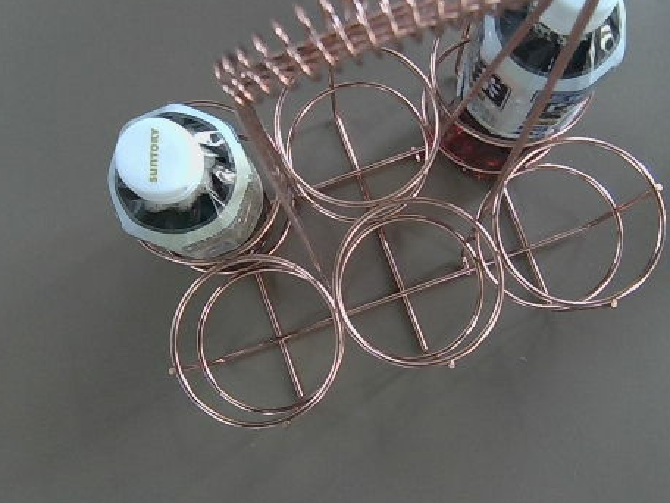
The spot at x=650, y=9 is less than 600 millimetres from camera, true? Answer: yes
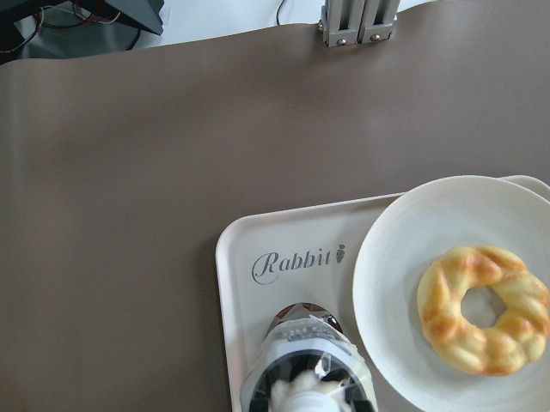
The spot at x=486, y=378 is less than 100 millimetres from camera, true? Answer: no
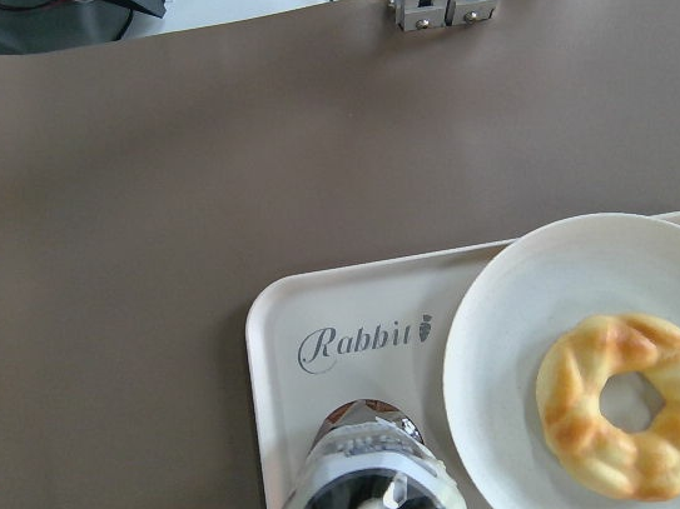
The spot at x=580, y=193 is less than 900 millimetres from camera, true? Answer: yes
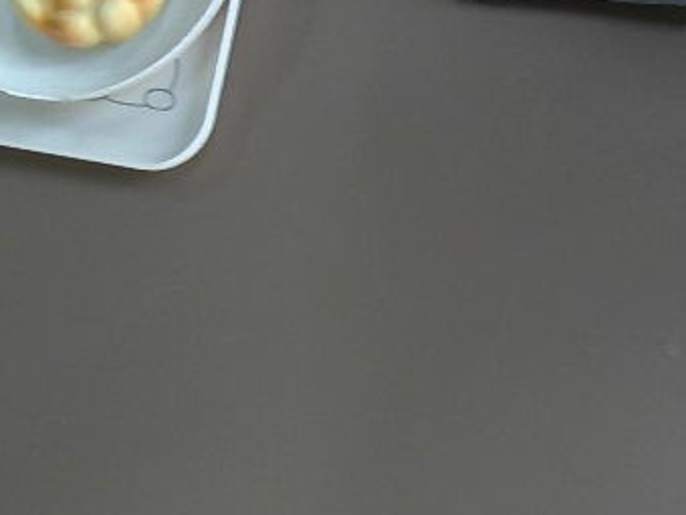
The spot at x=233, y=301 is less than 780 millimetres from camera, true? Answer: yes
